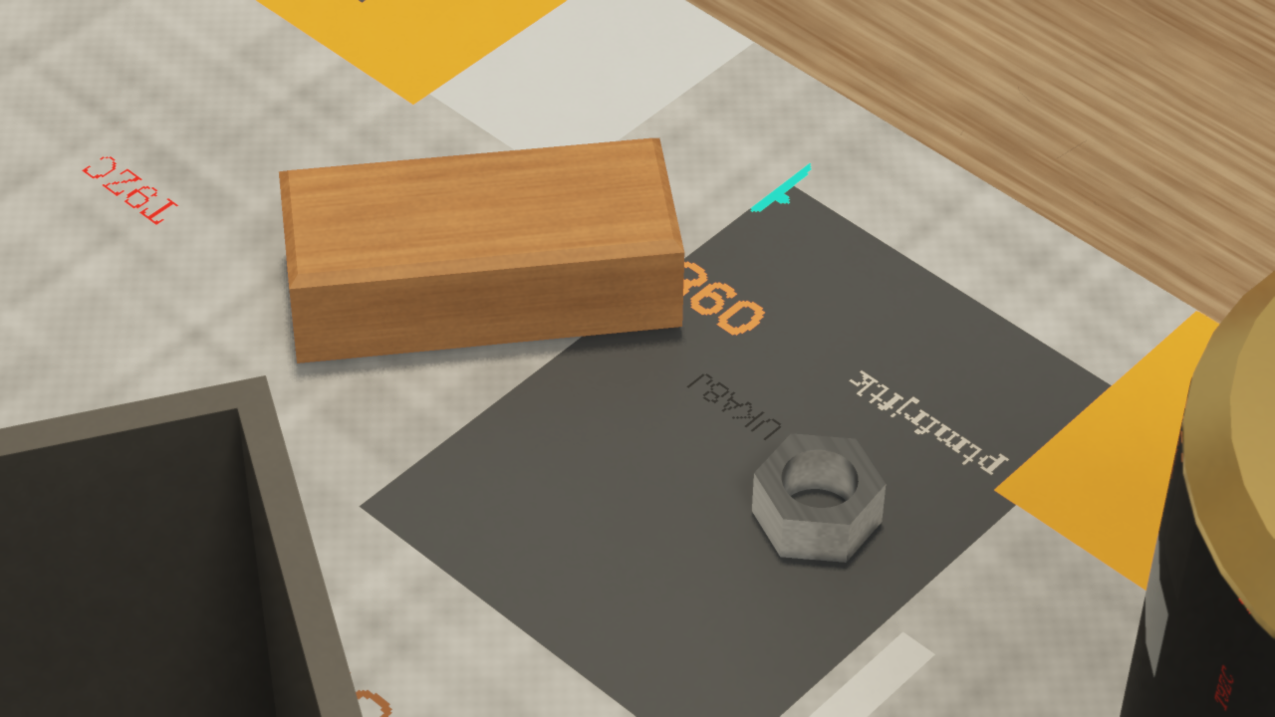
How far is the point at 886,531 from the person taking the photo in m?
0.43

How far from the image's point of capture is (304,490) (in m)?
0.44

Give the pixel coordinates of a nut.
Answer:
(823, 472)

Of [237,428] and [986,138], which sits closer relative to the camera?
[237,428]

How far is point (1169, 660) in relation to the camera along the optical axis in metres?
0.31

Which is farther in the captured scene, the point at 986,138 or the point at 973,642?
the point at 986,138

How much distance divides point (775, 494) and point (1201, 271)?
4.610 ft

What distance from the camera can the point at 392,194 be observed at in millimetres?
451

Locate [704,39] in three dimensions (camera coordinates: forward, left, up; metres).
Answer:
(0.504, -0.011, 0.053)

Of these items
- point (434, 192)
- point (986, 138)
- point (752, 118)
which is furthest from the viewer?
point (986, 138)

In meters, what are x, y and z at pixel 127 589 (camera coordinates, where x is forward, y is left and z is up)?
(0.362, 0.061, -0.027)

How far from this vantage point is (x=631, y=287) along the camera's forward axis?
44.9 cm

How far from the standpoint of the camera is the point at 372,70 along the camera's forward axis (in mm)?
498

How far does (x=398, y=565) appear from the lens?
427 mm

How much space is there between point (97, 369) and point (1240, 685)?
0.21 m

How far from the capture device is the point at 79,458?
0.34 metres

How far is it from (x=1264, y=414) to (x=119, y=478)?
13.1cm

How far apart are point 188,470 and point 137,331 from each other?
0.11m
